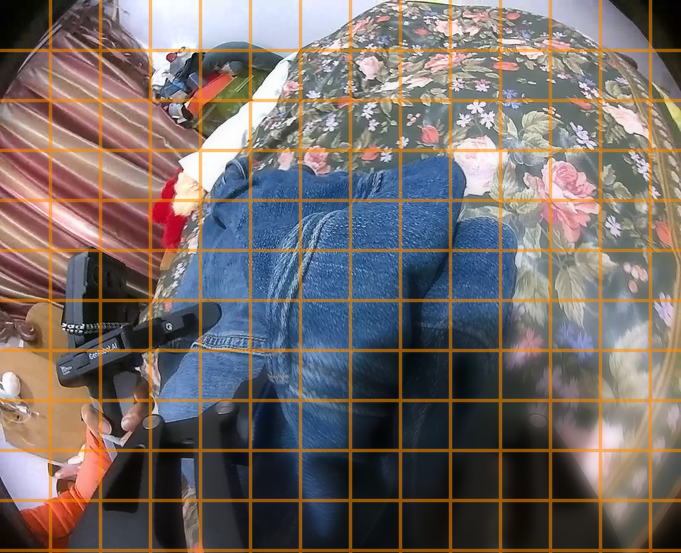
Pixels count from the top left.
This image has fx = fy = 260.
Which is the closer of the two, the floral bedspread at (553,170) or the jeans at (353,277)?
The jeans.
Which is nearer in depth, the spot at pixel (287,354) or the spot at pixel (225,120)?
The spot at pixel (287,354).
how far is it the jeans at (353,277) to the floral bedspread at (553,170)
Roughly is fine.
17 cm.
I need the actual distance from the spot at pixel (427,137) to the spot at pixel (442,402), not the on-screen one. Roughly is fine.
20 cm.
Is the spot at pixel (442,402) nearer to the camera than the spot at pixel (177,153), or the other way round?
The spot at pixel (442,402).
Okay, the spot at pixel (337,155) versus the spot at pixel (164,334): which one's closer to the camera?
The spot at pixel (164,334).
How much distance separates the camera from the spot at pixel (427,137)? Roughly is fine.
18 cm.
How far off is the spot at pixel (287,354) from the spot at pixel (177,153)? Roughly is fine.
191 cm.
